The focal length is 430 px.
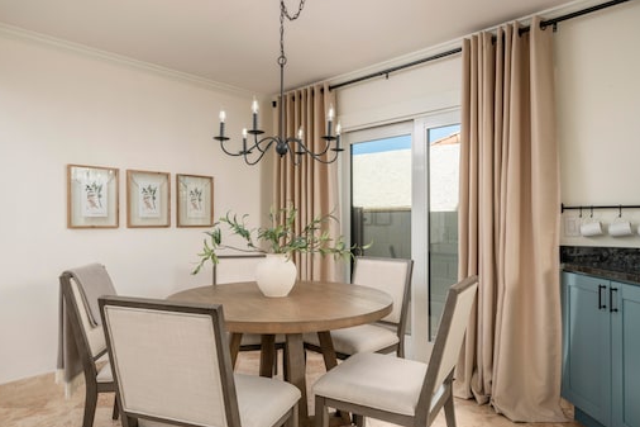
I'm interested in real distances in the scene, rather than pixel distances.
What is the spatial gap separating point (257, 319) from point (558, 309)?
1891 millimetres

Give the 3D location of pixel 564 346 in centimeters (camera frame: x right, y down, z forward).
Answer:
(147, 80, 258)

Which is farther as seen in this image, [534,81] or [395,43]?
[395,43]

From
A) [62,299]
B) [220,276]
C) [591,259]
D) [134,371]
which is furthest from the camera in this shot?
[220,276]

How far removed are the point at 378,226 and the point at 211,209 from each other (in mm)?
1563

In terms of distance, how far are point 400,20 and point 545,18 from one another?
90cm

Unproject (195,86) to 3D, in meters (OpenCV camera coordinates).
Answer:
(-1.14, -1.15, 3.92)

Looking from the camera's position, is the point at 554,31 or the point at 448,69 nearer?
the point at 554,31

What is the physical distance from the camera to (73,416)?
8.39 ft

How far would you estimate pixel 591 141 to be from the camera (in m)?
2.64

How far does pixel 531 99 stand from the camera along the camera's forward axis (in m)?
2.69

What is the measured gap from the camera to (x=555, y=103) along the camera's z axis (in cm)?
274

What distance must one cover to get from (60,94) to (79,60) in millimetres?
313

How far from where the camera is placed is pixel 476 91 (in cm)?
297

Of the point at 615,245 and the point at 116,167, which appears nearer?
the point at 615,245

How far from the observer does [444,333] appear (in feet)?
5.41

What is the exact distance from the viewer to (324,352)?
235 cm

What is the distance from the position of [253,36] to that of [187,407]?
2.51 metres

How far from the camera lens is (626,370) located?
210cm

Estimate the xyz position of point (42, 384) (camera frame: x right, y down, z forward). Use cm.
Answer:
(-193, 119, 288)

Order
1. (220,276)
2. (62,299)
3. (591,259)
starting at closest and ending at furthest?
(62,299) < (591,259) < (220,276)

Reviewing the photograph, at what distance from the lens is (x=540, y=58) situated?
8.83ft

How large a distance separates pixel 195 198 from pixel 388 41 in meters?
2.11
